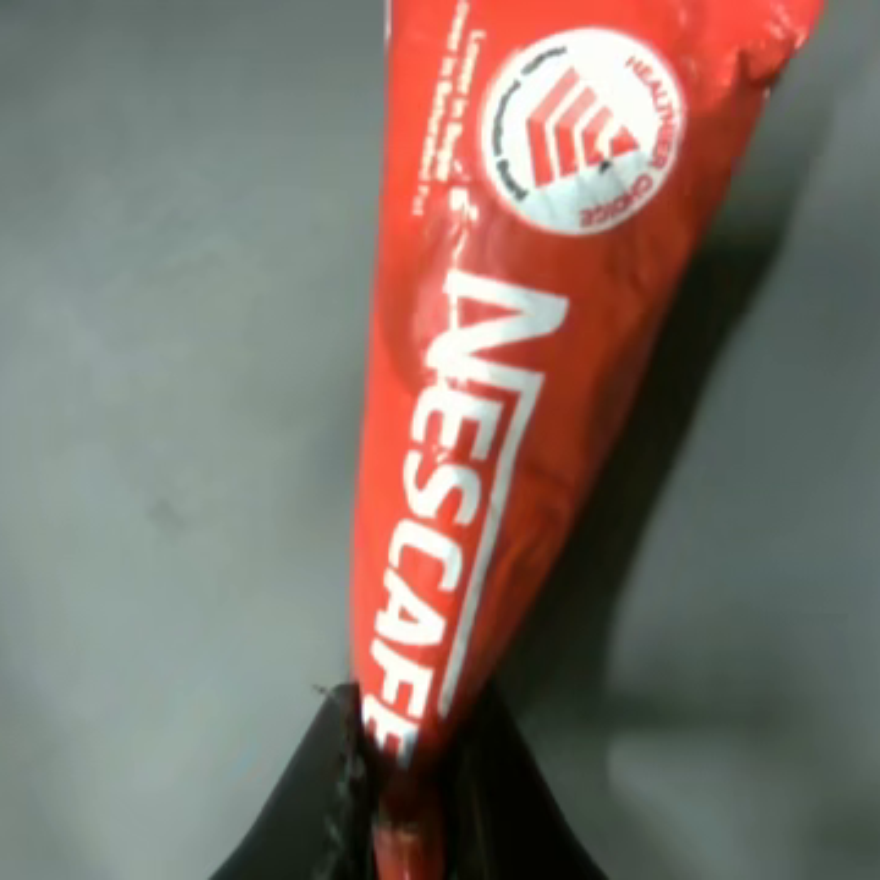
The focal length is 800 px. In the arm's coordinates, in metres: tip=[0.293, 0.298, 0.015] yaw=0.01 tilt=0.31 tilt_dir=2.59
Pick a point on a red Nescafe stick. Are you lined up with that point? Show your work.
Red Nescafe stick: pixel (573, 106)
Where the gripper would land: (412, 722)
Error right in the picture ≈ 0.017 m
Error up in the picture ≈ 0.067 m
Picture right, in the arm's axes = (cos(yaw), sin(yaw)) = (cos(0.01), sin(0.01)) = (1.000, 0.010)
Picture up, in the arm's axes = (-sin(yaw), cos(yaw)) = (-0.010, 1.000)
Move = error right × picture right + error up × picture up = 0.017 × (1.000, 0.010) + 0.067 × (-0.010, 1.000) = (0.016, 0.067) m
Goal = tip + move = (0.293, 0.298) + (0.016, 0.067) = (0.309, 0.365) m
Distance to move = √(0.016² + 0.067²) = 0.069 m
Lined up (within 0.02 m)? 0.069 ≥ 0.02, so no
